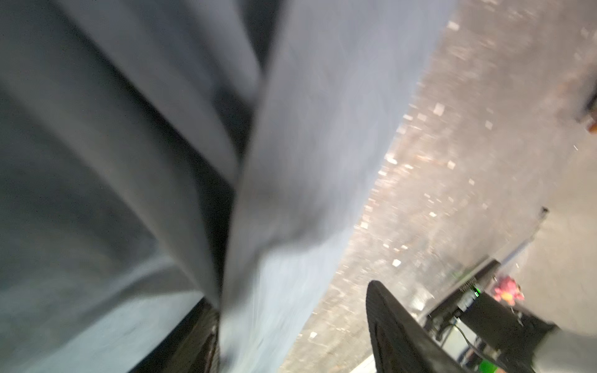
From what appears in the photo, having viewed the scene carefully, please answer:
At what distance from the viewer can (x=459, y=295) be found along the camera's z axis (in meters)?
0.337

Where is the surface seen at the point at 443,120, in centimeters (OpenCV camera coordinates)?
(10.5, -3.9, 15.1)

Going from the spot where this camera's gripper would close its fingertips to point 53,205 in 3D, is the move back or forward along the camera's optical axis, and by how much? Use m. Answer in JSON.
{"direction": "back", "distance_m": 0.027}

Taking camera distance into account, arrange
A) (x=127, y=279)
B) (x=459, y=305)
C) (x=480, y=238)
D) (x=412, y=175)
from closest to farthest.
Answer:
(x=127, y=279) < (x=412, y=175) < (x=480, y=238) < (x=459, y=305)

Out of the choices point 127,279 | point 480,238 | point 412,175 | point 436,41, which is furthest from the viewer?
point 480,238

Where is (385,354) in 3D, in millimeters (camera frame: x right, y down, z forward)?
(32, 60, 76)

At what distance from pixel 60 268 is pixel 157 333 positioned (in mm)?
53

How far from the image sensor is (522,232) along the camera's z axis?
42.6cm

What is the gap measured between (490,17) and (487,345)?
419mm

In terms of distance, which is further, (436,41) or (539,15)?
(539,15)

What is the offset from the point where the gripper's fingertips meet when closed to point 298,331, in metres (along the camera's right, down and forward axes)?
(0.000, 0.062, 0.070)

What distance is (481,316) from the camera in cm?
32.6

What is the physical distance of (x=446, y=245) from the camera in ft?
0.809

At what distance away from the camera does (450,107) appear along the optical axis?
0.149 meters

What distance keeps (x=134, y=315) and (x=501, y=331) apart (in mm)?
453

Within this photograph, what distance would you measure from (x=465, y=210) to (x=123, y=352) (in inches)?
12.03

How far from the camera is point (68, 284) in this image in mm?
77

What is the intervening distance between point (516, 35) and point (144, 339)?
299 millimetres

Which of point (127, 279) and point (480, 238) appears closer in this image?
point (127, 279)

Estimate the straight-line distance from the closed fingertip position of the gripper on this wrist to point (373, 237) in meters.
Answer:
0.093

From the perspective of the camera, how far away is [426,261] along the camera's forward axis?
0.237m

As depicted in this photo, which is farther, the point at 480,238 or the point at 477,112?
the point at 480,238

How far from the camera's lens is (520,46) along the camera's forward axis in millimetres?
164

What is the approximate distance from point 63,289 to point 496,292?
68.6cm

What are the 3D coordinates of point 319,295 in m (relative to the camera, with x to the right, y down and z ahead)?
(0.016, 0.084, 0.160)

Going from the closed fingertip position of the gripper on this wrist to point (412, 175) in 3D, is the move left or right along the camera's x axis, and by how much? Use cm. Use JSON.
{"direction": "right", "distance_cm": 8.7}

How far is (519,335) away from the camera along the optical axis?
288mm
